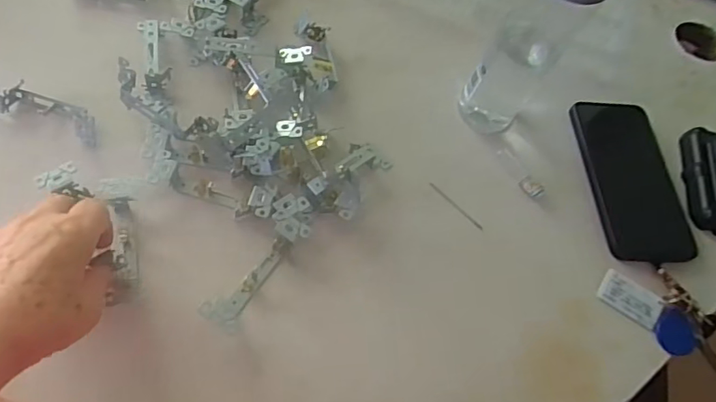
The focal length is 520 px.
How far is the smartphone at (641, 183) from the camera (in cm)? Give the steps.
Edge pixels: (599, 102), (659, 266)
Physical span across the line of sight ≈ 16.3 cm
Span in pixels = √((659 - 599)² + (266 - 102)²) = 175 px
Depth = focal length × physical span / span in pixels = 520 × 16.3 / 175 = 48.4 cm
